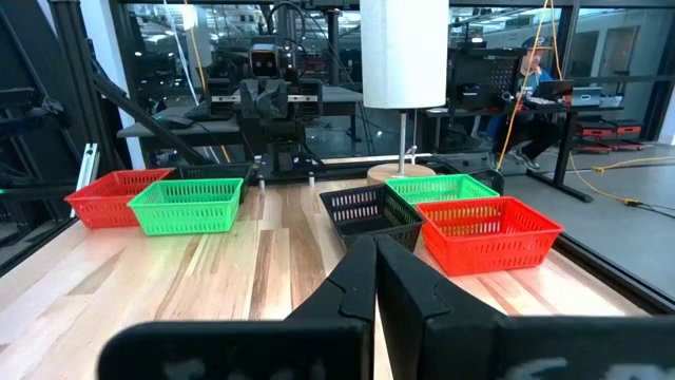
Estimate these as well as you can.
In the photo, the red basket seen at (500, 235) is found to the right of the gripper.
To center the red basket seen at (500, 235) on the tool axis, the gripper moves 16.4 cm to the right and 12.6 cm down.
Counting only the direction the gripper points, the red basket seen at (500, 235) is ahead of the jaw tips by 24.4 cm.
